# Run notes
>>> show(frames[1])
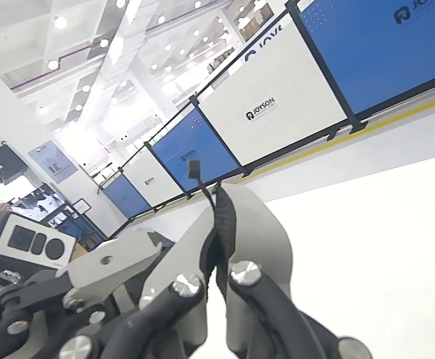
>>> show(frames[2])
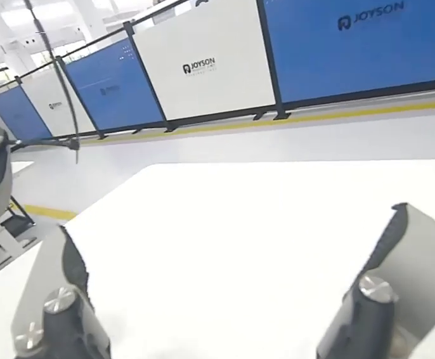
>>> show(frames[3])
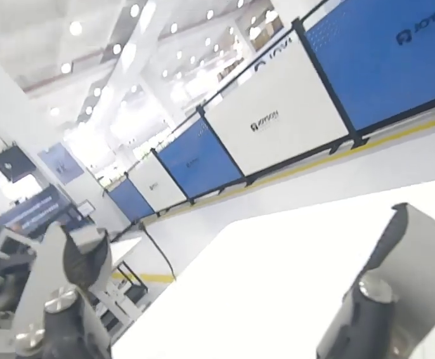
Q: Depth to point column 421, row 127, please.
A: About 1.87m.
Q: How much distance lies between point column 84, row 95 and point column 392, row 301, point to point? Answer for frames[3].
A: About 5.93m.
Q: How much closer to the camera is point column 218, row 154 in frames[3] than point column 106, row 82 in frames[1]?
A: 2.40m.
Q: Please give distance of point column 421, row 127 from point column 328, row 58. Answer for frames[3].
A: About 0.81m.
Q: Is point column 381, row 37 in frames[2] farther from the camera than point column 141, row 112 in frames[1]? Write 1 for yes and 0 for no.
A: 0
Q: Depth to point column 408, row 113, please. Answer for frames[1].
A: About 1.96m.
